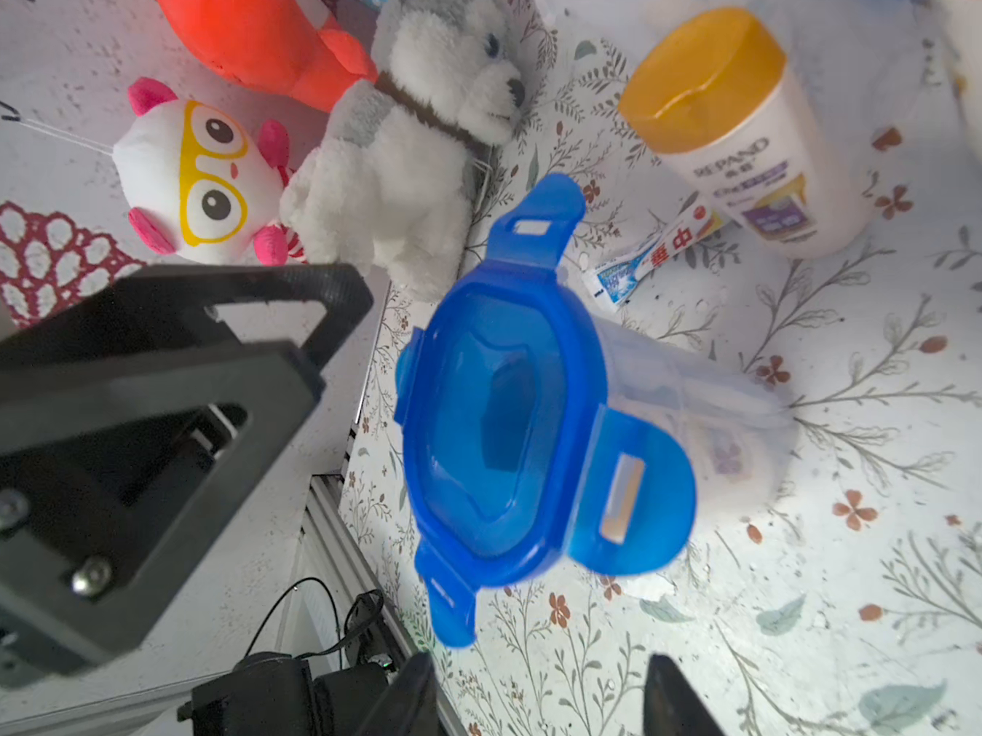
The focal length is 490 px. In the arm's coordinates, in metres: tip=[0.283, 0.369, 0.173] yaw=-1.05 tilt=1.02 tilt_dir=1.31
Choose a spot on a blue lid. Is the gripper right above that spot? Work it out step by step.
Blue lid: pixel (499, 374)
Where the gripper would land: (840, 594)
Error right in the picture ≈ -0.030 m
Error up in the picture ≈ 0.066 m
Picture right, in the arm's axes = (cos(yaw), sin(yaw)) = (cos(-1.05), sin(-1.05)) = (0.498, -0.867)
Picture up, in the arm's axes = (-sin(yaw), cos(yaw)) = (0.867, 0.498)
Move = error right × picture right + error up × picture up = -0.030 × (0.498, -0.867) + 0.066 × (0.867, 0.498) = (0.042, 0.059) m
Goal = tip + move = (0.283, 0.369) + (0.042, 0.059) = (0.325, 0.428) m
Distance to move = √(0.042² + 0.059²) = 0.072 m
Lined up (within 0.02 m)? 0.072 ≥ 0.02, so no
